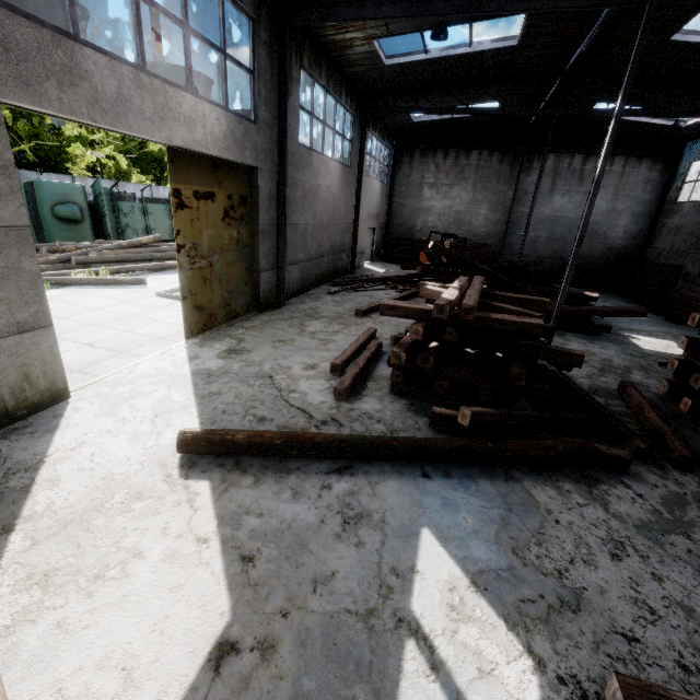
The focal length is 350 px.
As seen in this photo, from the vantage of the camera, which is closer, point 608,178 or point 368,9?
point 368,9

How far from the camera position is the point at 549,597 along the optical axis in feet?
10.2

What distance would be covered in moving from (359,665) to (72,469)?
3715 millimetres

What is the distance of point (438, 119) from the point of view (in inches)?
778

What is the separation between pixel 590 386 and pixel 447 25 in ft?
35.7

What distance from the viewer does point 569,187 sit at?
835 inches

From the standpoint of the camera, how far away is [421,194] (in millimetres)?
23688

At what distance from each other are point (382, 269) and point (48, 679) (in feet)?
65.2

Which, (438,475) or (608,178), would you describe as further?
(608,178)

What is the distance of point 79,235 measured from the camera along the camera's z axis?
1688 cm

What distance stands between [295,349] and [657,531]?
6.53 m

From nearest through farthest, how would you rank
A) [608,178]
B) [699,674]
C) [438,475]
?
[699,674], [438,475], [608,178]

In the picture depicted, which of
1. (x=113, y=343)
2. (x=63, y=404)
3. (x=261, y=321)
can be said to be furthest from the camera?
(x=261, y=321)

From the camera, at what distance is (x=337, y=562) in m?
3.24

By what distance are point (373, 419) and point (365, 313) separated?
235 inches

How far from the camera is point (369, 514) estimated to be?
3.79 meters

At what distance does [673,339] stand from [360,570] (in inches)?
529

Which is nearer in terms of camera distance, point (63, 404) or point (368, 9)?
point (63, 404)

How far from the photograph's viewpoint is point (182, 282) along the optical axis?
24.6ft

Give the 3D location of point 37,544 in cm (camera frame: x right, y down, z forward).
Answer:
(-283, 176, 318)

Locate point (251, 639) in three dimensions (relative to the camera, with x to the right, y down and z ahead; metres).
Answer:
(-0.74, 2.16, 2.62)

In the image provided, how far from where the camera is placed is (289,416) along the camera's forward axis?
5.44 meters

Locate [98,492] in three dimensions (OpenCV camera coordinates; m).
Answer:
(-2.70, 1.54, 3.77)
